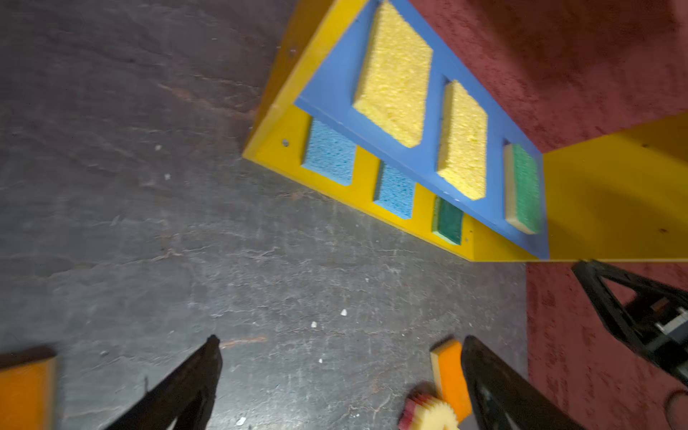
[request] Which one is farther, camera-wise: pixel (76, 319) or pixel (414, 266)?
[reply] pixel (414, 266)
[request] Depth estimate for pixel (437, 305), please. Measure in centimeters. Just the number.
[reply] 45.9
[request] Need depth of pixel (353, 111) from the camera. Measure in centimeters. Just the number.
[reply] 21.5
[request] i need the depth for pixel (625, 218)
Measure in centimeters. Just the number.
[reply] 36.1
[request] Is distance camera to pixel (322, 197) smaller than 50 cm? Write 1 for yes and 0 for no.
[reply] 1
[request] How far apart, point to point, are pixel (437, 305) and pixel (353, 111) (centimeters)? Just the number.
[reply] 38.8
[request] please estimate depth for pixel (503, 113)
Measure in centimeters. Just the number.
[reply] 40.5
